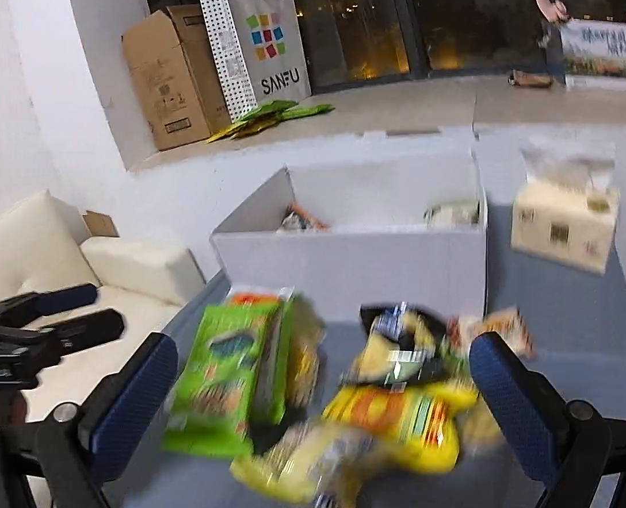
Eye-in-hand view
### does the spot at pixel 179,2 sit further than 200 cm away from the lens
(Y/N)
N

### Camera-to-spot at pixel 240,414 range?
23.2 cm

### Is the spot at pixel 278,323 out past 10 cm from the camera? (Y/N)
Y

